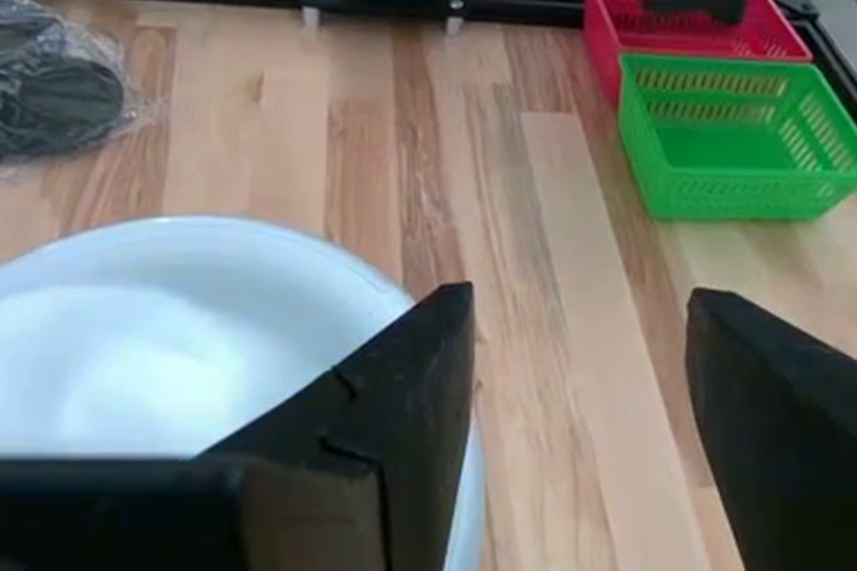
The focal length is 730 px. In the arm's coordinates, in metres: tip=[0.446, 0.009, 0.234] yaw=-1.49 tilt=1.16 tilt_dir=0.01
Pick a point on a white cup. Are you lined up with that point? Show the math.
White cup: pixel (84, 338)
Going straight down, the gripper lands: below the image
Error right in the image ≈ -0.082 m
Error up in the image ≈ 0.008 m
Image right, in the arm's axes = (cos(yaw), sin(yaw)) = (cos(-1.49), sin(-1.49)) = (0.081, -0.997)
Image up, in the arm's axes = (-sin(yaw), cos(yaw)) = (0.997, 0.081)
Move = error right · image right + error up · image up = -0.082 · (0.081, -0.997) + 0.008 · (0.997, 0.081) = (0.001, 0.082) m
Target = tip + move = (0.446, 0.009) + (0.001, 0.082) = (0.447, 0.091) m
Length of the move = √(0.001² + 0.082²) = 0.082 m
Lined up (within 0.02 m)? 0.082 ≥ 0.02, so no
